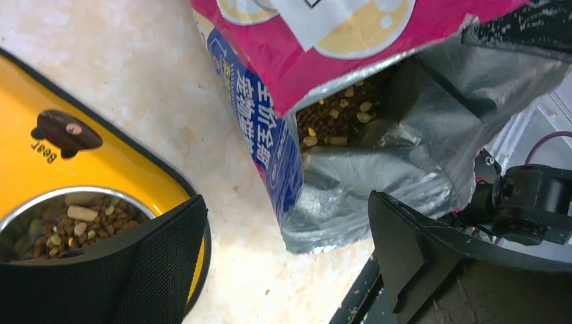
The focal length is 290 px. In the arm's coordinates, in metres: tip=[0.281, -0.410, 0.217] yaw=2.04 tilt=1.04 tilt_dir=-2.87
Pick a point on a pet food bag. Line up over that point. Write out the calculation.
Pet food bag: pixel (299, 50)
Going straight down, the gripper lands at: (235, 201)
Offset right in the picture: about 0.003 m
Offset up in the picture: about 0.080 m
Picture right, in the arm's axes = (cos(yaw), sin(yaw)) = (cos(2.04), sin(2.04)) = (-0.452, 0.892)
Picture up, in the arm's axes = (-sin(yaw), cos(yaw)) = (-0.892, -0.452)
Move = offset right * picture right + offset up * picture up = 0.003 * (-0.452, 0.892) + 0.080 * (-0.892, -0.452) = (-0.073, -0.033) m
Target = tip + move = (0.281, -0.410) + (-0.073, -0.033) = (0.208, -0.443) m
Length of the move = sqrt((-0.073)^2 + (-0.033)^2) = 0.080 m
Already lined up (within 0.02 m)? 0.080 >= 0.02, so no
